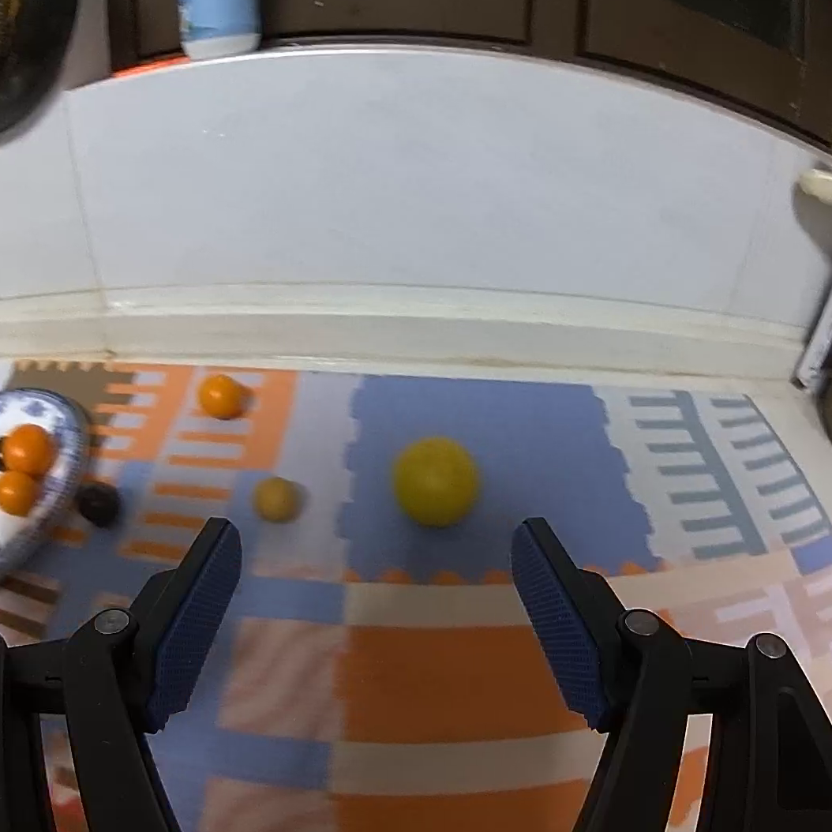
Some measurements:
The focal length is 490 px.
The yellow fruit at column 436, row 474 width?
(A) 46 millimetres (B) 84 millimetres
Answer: A
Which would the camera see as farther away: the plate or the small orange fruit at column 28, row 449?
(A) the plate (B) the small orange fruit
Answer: A
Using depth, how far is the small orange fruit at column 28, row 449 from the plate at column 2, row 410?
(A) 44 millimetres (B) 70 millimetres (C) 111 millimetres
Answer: C
